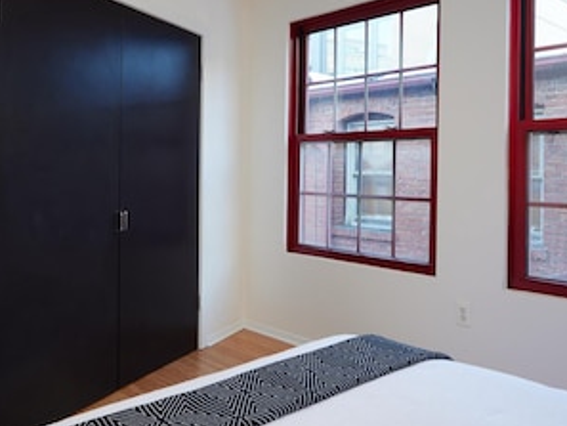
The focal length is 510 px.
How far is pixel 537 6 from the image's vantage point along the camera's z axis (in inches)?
99.5

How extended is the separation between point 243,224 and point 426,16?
192cm

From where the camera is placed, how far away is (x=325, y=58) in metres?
3.44

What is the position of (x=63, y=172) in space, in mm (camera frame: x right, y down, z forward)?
(-1040, -196, 2370)

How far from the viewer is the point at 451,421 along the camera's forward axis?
137cm

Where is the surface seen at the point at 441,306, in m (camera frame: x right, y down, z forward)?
(0.87, 0.51, 2.88)

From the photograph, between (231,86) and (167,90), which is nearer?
(167,90)

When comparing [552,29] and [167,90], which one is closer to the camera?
[552,29]

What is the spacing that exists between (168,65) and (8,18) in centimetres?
106

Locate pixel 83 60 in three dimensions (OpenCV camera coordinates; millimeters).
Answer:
(-980, -750, 2404)

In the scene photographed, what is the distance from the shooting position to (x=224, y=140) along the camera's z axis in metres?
3.58

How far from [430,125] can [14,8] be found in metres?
2.21

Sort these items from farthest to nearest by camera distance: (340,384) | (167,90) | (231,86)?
(231,86) → (167,90) → (340,384)

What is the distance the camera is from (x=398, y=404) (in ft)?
4.80

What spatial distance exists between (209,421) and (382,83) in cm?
244

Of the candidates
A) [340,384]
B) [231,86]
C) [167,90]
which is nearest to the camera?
[340,384]

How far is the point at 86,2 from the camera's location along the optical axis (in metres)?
2.41

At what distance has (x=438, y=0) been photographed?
2822 mm

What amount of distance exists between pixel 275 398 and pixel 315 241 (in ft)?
7.09

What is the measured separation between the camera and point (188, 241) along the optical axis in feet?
10.9

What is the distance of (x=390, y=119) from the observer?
10.3 ft

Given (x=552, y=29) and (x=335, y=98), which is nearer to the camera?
(x=552, y=29)

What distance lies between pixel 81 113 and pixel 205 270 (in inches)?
57.5
